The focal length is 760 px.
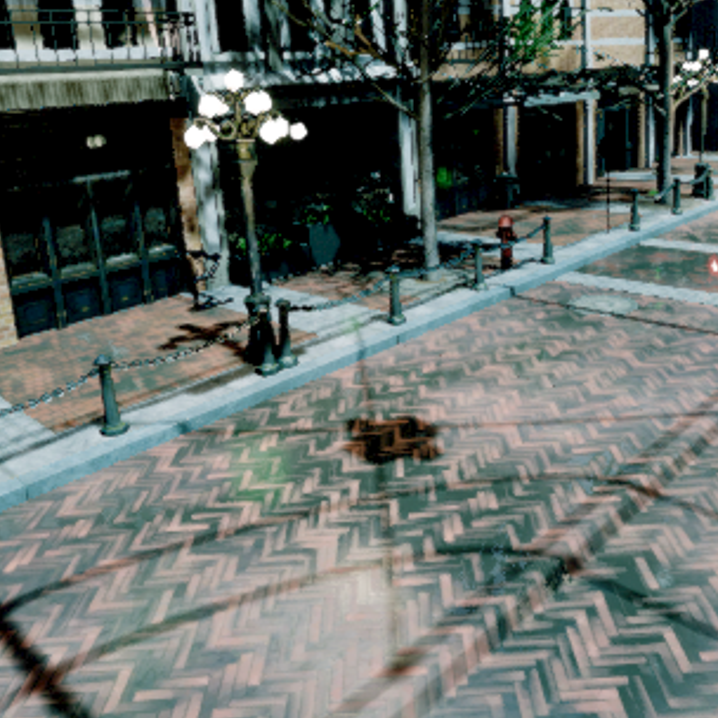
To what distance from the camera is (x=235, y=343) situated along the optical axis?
1088 centimetres

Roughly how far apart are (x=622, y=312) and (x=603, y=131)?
13696 mm

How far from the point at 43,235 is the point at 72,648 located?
776 cm

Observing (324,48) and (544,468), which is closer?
(544,468)

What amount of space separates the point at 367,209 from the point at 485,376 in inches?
306

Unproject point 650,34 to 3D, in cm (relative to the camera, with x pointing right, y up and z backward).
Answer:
(959, 1067, -2290)

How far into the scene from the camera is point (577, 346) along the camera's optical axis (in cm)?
1000

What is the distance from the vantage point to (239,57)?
1309cm

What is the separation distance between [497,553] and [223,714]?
7.47 ft

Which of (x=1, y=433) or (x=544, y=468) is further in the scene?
(x=1, y=433)

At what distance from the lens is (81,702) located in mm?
5179

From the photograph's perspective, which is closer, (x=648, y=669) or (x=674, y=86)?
(x=648, y=669)

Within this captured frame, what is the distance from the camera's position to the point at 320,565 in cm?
619

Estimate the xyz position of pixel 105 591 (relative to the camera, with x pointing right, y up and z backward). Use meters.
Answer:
(-1.89, -1.68, -6.17)

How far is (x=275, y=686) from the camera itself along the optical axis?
5120 mm

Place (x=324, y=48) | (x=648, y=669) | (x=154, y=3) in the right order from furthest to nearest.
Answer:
(x=324, y=48)
(x=154, y=3)
(x=648, y=669)

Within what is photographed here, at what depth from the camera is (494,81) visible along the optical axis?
11605 mm

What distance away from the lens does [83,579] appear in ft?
20.8

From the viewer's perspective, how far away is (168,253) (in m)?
13.2

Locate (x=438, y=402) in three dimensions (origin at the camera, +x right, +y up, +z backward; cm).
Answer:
(93, -43, -875)

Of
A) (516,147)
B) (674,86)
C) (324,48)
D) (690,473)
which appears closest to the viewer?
(690,473)

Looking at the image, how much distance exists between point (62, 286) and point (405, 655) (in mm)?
9043

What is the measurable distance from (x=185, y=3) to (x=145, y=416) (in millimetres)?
7353
